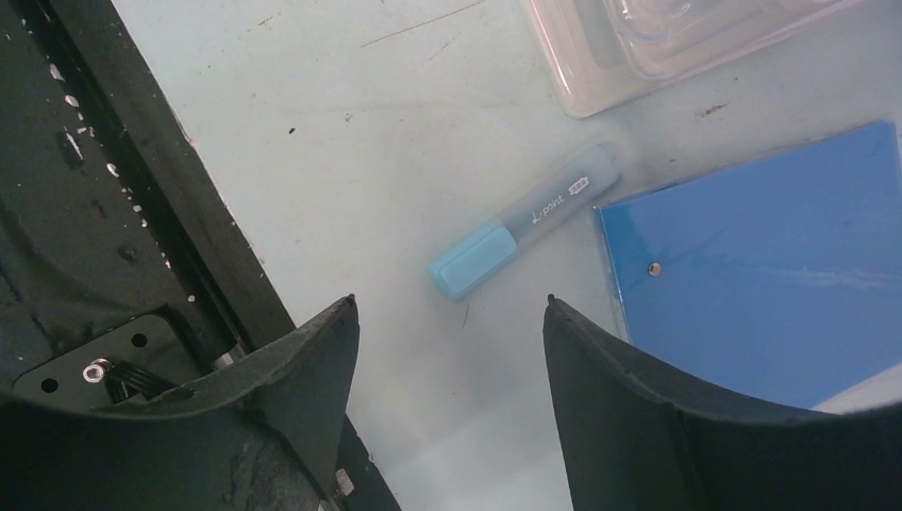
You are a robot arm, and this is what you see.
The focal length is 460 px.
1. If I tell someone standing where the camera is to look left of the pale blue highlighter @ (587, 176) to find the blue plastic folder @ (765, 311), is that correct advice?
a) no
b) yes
a)
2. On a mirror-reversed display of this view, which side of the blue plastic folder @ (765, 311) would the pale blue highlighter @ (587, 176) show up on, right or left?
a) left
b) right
b)
